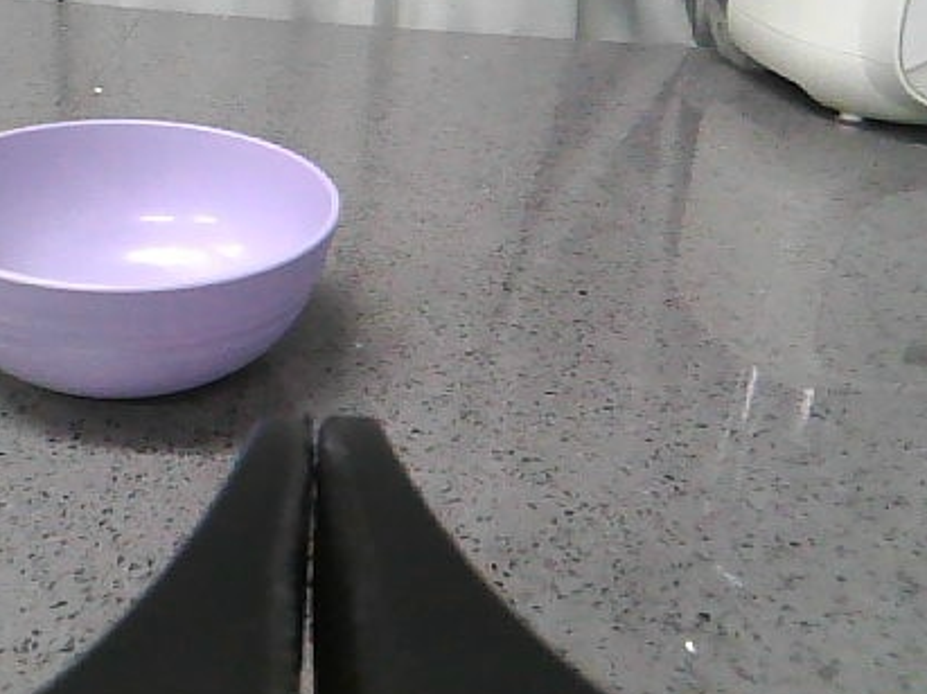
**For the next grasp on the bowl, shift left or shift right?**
I'm going with left.

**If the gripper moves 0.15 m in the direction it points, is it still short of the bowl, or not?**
Yes

